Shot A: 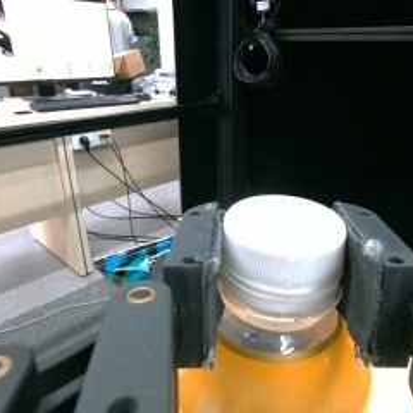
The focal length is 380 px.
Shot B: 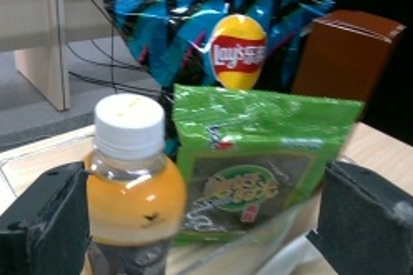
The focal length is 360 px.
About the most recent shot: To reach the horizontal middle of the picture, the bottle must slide right.
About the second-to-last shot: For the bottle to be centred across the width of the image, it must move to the left.
